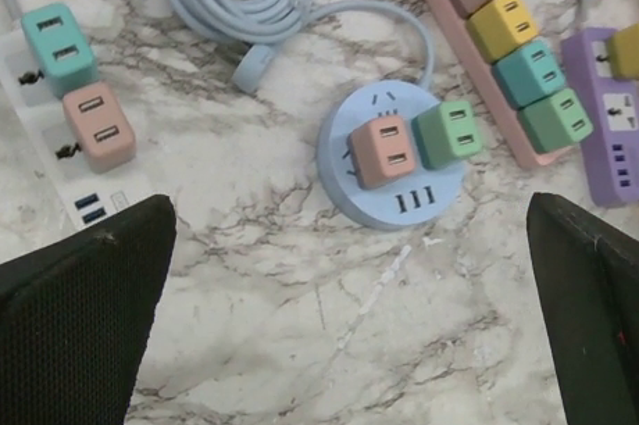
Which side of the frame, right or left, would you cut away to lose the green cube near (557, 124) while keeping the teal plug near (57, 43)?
right
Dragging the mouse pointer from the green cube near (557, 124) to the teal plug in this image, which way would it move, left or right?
left
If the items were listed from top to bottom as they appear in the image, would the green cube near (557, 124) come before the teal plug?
no
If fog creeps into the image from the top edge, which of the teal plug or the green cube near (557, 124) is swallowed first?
the teal plug
